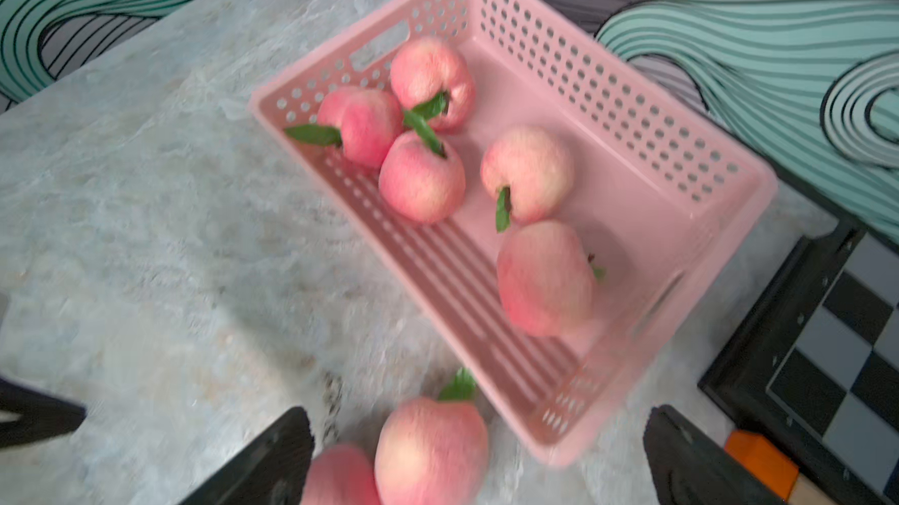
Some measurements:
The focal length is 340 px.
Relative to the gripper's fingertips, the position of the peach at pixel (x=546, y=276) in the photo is higher.
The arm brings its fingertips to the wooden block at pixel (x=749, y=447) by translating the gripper 0.20 metres right, 0.15 metres down and 0.09 metres forward.
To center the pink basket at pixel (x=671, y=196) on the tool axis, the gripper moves 0.19 metres right and 0.03 metres down.
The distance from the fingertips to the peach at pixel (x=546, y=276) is 0.16 metres.
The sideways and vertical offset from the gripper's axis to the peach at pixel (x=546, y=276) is 0.05 metres right and 0.05 metres down.
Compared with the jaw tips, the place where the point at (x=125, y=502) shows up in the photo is lower.
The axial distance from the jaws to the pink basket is 0.25 metres.
